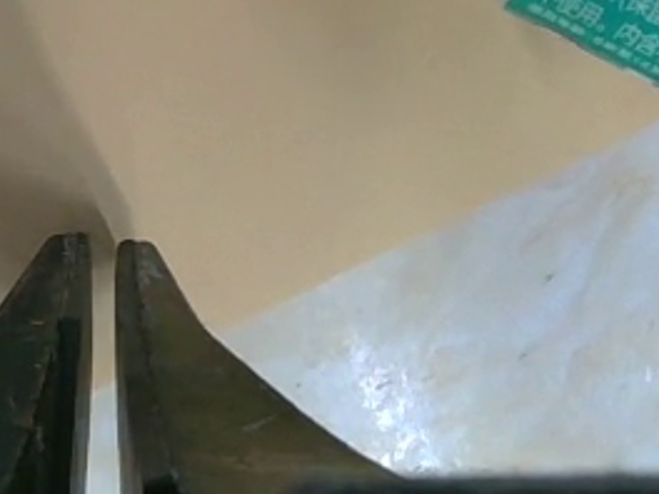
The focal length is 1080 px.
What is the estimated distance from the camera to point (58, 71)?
0.452 feet

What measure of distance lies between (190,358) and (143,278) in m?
0.025

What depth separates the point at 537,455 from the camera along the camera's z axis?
8.54 inches

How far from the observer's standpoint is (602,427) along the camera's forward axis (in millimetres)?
223

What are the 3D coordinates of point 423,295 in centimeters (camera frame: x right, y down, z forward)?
(1.4, 0.8, 18.7)

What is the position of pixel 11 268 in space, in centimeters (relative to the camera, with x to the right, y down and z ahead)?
(-4.4, 0.3, 14.6)

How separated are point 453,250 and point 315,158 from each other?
0.110ft

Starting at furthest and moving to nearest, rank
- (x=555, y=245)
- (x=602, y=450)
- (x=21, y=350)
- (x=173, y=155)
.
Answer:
(x=602, y=450) → (x=555, y=245) → (x=173, y=155) → (x=21, y=350)

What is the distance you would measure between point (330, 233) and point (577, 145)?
1.84 inches

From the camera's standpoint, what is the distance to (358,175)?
0.557 ft

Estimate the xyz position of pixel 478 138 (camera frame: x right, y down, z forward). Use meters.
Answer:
(0.023, -0.018, 0.179)

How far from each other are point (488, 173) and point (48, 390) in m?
0.107

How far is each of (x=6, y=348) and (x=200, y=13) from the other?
64mm

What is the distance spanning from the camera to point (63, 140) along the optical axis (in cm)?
14.2

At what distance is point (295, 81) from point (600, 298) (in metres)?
0.079

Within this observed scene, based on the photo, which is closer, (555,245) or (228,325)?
(228,325)

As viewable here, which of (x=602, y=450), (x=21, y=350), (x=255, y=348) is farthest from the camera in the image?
(x=602, y=450)

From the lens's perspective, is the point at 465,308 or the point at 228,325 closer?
the point at 228,325

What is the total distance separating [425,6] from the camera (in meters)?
0.164

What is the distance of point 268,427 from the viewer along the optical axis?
86 mm

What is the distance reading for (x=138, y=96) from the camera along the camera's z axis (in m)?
0.145

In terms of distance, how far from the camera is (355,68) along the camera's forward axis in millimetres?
162
